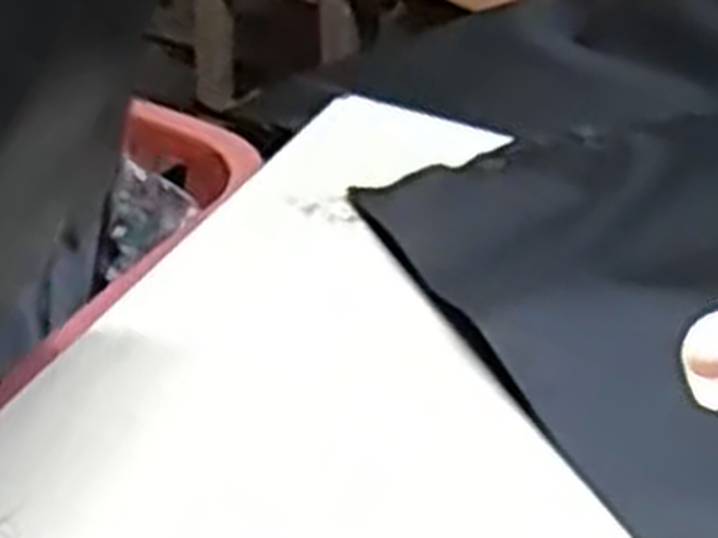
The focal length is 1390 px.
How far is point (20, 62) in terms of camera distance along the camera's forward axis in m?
0.421

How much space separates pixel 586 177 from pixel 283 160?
144 mm

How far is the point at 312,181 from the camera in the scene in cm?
65.1

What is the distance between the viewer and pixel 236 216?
25.02 inches

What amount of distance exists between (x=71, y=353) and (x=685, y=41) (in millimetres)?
500

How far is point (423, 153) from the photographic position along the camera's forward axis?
0.668 metres

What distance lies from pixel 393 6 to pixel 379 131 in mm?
860

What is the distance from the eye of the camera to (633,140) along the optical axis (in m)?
0.678

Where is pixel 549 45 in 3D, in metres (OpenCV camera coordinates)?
(0.126, -0.149, 0.930)

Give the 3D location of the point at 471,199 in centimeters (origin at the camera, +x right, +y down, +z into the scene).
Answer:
(5.2, -3.2, 64.3)

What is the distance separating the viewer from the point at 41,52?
43.0 cm

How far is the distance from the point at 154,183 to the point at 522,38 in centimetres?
31.9

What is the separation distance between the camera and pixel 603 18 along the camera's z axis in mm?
940

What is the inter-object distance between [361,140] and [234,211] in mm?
77

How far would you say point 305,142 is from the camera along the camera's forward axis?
0.681 m

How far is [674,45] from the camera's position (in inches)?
35.39

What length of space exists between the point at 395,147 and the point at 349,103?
4.6cm

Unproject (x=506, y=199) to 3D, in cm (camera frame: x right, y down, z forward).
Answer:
(6.8, -3.2, 64.0)
